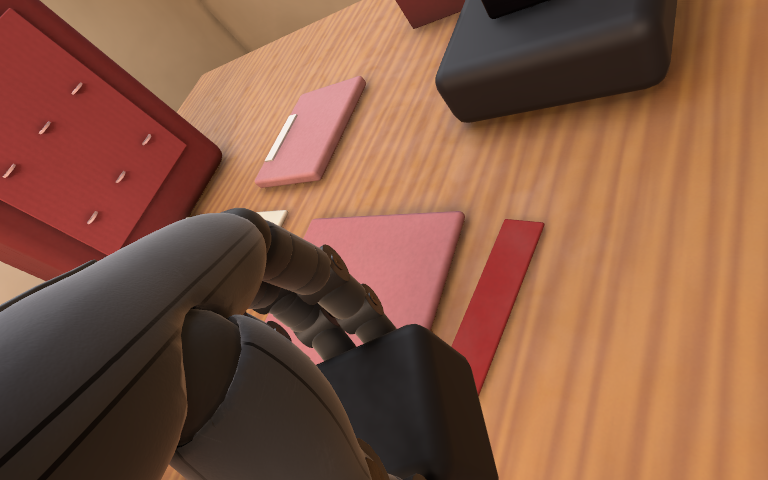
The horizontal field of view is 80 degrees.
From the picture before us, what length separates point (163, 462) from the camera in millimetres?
67

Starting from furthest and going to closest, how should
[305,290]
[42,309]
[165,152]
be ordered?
[165,152] > [305,290] > [42,309]

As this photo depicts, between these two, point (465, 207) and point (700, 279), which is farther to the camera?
point (465, 207)

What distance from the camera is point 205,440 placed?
3.05 inches

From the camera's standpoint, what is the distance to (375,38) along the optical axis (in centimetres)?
81.4

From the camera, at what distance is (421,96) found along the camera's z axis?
630 millimetres

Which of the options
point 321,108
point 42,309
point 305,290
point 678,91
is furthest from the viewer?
point 321,108

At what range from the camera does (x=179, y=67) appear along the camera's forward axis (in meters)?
2.499

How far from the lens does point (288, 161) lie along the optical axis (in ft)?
2.326

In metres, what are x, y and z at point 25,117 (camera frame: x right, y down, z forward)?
(-0.517, -0.177, 0.655)

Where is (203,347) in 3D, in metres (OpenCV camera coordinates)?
(-0.032, 0.019, 0.079)

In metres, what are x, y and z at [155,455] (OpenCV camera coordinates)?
(-0.032, 0.031, 0.064)

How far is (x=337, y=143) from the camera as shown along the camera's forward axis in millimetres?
685

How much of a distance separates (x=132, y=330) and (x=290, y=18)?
274.5 cm

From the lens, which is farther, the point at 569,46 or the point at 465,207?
the point at 465,207

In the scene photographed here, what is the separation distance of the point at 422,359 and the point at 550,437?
7.93 inches

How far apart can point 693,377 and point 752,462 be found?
0.168 feet

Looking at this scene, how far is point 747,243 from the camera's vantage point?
1.011ft

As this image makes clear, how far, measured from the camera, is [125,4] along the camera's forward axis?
7.510ft

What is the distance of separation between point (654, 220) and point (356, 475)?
342 millimetres

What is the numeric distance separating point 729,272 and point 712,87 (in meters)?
0.177

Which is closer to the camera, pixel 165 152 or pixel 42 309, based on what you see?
pixel 42 309

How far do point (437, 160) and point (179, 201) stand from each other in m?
0.529
